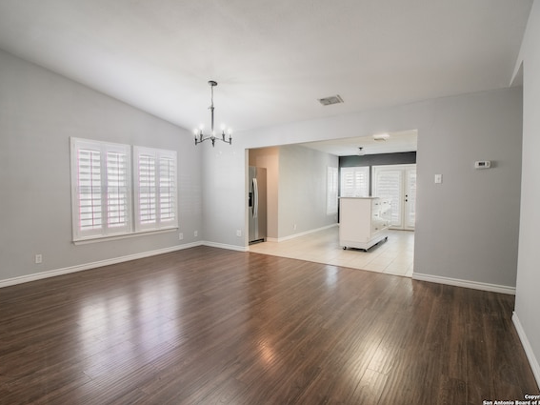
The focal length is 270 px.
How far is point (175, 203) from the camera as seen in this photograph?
19.8 ft

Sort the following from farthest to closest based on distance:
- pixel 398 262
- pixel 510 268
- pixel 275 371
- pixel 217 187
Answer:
pixel 217 187, pixel 398 262, pixel 510 268, pixel 275 371

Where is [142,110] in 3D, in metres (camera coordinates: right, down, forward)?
(-2.57, -1.85, 5.41)

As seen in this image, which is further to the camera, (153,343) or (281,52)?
(281,52)

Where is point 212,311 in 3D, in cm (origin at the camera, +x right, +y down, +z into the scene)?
(-64, 121, 304)

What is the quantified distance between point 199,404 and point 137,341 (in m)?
1.05

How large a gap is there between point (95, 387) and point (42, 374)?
1.62 ft

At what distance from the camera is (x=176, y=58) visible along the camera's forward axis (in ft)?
11.6

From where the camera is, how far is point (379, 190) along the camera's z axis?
31.8 feet

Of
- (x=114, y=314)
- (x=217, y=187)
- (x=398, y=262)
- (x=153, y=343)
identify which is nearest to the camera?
(x=153, y=343)

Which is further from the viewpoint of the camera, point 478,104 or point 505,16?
point 478,104

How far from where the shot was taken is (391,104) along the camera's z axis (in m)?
4.32

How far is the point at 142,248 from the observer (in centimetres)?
546

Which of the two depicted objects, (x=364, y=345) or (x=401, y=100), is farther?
(x=401, y=100)

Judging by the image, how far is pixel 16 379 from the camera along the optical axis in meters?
1.88

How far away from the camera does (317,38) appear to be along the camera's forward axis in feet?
9.54

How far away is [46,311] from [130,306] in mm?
891

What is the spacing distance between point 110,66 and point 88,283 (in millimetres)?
3180

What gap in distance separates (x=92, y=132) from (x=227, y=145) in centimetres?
268

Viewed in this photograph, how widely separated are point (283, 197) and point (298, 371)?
5491 millimetres

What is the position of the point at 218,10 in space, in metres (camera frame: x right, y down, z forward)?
(-0.50, -1.86, 2.66)

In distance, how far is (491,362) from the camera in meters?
2.17

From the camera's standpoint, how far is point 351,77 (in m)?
3.62
